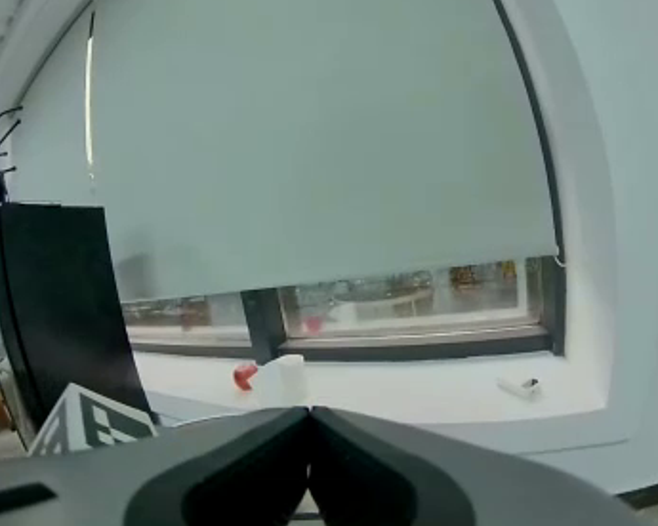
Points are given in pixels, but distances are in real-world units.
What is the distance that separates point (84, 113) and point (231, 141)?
3.543 feet

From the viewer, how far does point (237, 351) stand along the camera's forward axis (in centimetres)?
105.4

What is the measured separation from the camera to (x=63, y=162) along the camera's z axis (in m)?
1.237

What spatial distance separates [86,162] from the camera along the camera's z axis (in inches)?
44.91

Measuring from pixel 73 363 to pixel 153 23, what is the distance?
4.366 feet

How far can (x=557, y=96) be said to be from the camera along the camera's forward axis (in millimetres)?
469

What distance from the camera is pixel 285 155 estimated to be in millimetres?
774

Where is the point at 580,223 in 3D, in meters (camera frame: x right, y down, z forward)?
(0.528, -0.085, 0.498)

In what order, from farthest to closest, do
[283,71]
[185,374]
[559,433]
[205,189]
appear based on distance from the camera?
1. [185,374]
2. [205,189]
3. [283,71]
4. [559,433]

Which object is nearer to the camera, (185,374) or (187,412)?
(187,412)

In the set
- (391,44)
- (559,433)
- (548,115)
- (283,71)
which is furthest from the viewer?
(283,71)

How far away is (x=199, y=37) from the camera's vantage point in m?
0.825

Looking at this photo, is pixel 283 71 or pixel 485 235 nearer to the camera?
pixel 485 235

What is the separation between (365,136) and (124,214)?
3.354ft

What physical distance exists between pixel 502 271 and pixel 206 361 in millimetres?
1148

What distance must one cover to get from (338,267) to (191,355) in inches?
32.49

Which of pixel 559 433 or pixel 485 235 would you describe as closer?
pixel 559 433

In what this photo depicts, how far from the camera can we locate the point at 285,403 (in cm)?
70.6

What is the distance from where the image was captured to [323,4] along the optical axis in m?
0.674

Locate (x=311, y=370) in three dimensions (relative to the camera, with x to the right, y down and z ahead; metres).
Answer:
(-0.054, 0.344, 0.884)

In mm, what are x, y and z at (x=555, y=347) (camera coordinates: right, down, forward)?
(604, 221, 641)

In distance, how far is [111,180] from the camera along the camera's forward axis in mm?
1068

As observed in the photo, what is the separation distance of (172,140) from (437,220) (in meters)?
0.917
